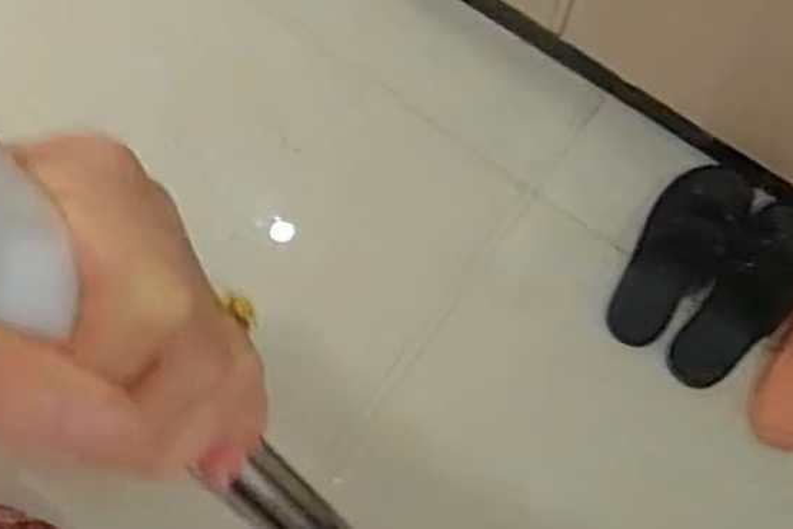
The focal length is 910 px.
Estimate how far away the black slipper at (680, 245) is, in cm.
107.9
